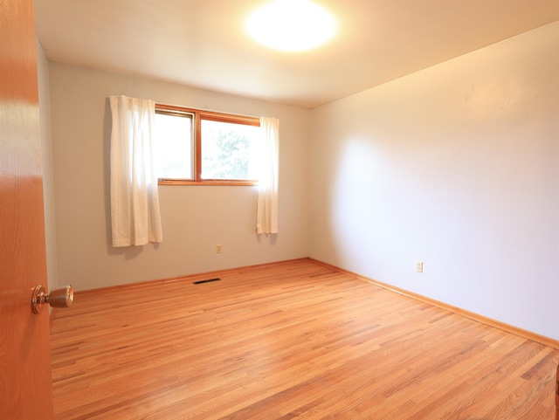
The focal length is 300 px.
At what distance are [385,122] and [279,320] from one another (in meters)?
2.50

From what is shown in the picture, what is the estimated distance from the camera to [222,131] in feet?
13.3

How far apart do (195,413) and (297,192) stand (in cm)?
351

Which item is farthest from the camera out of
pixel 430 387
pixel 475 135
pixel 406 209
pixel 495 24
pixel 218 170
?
pixel 218 170

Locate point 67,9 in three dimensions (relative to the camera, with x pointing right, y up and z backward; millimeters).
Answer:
(-1479, 1402, -2070)

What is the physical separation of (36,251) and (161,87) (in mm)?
3288

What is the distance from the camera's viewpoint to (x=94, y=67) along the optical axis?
3092 mm

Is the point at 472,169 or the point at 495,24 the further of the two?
the point at 472,169

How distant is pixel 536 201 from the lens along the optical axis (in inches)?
90.4

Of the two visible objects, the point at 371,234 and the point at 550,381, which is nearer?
the point at 550,381

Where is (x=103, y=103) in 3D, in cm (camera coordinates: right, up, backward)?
(-191, 115, -321)

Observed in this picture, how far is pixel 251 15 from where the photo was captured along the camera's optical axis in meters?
2.12

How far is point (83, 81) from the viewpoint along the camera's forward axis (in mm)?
3096

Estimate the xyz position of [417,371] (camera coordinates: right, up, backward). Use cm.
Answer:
(88, -103, -190)

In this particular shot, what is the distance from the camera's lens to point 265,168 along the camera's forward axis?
4.19 meters

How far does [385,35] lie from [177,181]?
2.70 m

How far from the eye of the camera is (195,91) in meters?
3.72

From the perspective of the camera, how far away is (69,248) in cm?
312

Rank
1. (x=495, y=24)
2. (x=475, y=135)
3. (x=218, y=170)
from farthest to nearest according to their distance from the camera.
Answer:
(x=218, y=170), (x=475, y=135), (x=495, y=24)

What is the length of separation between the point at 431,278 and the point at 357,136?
193 cm

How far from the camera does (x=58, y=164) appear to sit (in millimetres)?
3039

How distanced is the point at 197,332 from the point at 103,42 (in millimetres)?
2579

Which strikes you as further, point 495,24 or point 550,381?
point 495,24
